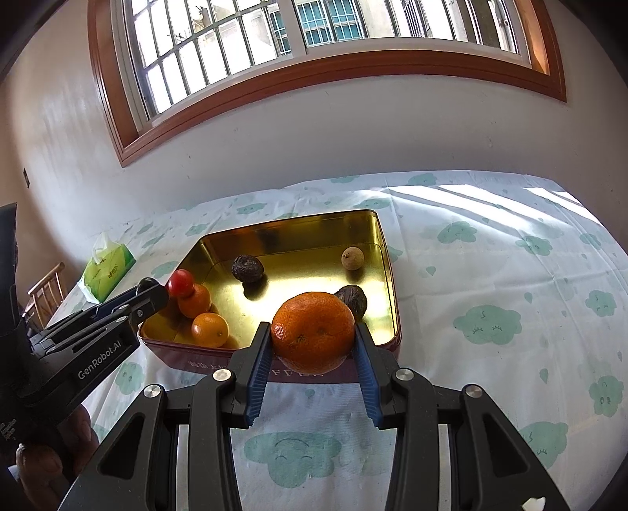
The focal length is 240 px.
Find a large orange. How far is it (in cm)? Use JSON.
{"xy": [313, 332], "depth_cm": 10.2}
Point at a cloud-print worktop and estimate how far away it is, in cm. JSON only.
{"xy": [510, 298], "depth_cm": 17.9}
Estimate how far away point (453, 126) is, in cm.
44.3
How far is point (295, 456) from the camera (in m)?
0.130
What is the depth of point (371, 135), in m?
0.515
